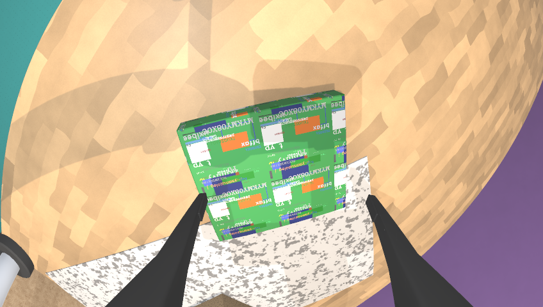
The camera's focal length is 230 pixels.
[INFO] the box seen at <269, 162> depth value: 19 centimeters.
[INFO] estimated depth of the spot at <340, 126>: 19 centimeters.
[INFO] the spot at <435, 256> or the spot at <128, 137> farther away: The spot at <435, 256>.
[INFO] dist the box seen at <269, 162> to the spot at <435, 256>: 53 centimeters.
